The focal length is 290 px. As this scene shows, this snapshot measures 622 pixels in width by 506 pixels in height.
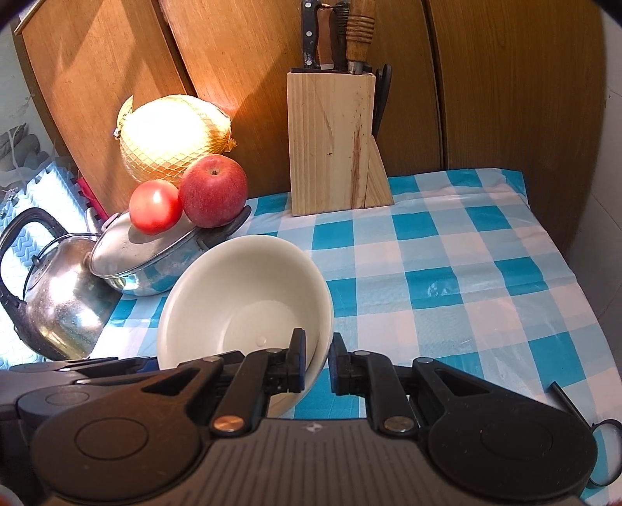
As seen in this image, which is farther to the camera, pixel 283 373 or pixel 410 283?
pixel 410 283

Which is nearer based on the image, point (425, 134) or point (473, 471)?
point (473, 471)

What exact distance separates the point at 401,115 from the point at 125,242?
0.450 metres

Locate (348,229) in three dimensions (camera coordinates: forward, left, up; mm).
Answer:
(397, -49, 57)

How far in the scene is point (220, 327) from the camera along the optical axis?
183mm

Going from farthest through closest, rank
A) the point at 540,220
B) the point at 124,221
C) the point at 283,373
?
the point at 540,220 > the point at 124,221 > the point at 283,373

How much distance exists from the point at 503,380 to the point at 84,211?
37.92 inches

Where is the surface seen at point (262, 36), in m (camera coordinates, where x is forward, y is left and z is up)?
(0.313, 0.073, 0.337)

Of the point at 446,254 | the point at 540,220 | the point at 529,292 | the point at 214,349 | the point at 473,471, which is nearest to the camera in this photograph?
the point at 473,471

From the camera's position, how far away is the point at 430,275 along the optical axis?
307mm

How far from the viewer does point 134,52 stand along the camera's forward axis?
32.0cm

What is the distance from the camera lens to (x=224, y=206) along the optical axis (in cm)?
30.7

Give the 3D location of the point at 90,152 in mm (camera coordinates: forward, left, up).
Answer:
(464, 498, 264)

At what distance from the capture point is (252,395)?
0.068 m

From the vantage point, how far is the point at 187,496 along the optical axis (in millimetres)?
34

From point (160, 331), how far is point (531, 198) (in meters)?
0.635

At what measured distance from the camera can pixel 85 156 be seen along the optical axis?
0.470m

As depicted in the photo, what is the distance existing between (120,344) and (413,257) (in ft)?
1.349

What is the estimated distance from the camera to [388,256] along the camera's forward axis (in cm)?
34.3

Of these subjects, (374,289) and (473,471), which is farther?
(374,289)

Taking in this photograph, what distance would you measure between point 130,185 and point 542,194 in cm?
87.5

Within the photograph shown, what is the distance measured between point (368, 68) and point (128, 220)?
15.93 inches

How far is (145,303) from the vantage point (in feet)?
1.278
